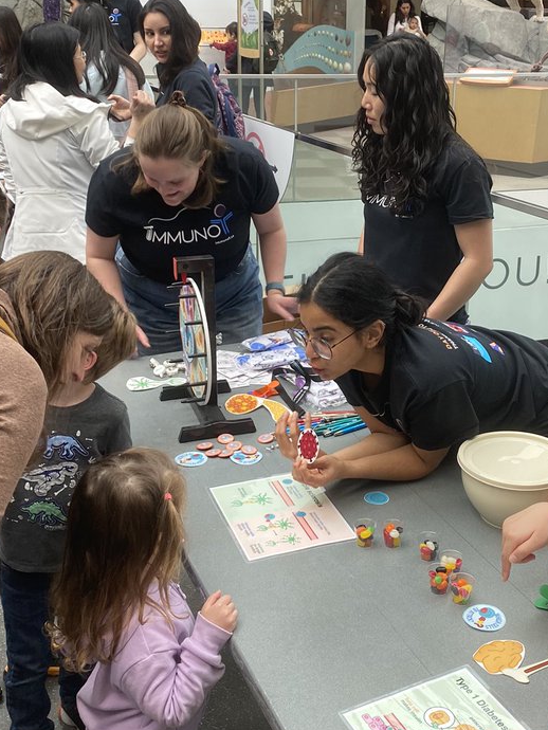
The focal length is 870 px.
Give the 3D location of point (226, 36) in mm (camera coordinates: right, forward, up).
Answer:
(-431, 7844, 3012)

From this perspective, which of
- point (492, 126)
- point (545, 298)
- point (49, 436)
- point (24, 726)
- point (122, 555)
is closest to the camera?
point (122, 555)

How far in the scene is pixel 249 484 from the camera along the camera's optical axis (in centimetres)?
172

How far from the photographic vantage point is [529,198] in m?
6.31

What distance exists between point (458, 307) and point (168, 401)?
2.57 feet

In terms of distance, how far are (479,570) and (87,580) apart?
62 cm

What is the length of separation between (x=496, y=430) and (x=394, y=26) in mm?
8513

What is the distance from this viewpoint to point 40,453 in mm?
1552

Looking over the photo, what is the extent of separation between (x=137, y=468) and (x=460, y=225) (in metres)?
1.17

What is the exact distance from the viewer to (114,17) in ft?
17.6

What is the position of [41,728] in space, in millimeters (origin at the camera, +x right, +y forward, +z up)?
(-483, 1927, -761)

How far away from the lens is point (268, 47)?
7677 millimetres

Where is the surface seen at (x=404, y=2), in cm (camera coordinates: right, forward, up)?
(141, 909, 392)

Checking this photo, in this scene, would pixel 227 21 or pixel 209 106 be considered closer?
pixel 209 106

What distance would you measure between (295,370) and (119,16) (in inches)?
160

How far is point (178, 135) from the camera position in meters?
2.08

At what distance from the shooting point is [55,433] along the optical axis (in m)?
1.65

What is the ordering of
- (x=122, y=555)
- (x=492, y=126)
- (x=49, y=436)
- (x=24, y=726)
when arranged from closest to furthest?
(x=122, y=555)
(x=49, y=436)
(x=24, y=726)
(x=492, y=126)

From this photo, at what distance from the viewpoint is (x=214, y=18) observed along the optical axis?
8294 mm

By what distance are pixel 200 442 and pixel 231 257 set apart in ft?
2.26

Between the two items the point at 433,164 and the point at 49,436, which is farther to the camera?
the point at 433,164

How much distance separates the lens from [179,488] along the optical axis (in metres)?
1.41

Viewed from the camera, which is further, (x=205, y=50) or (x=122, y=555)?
(x=205, y=50)
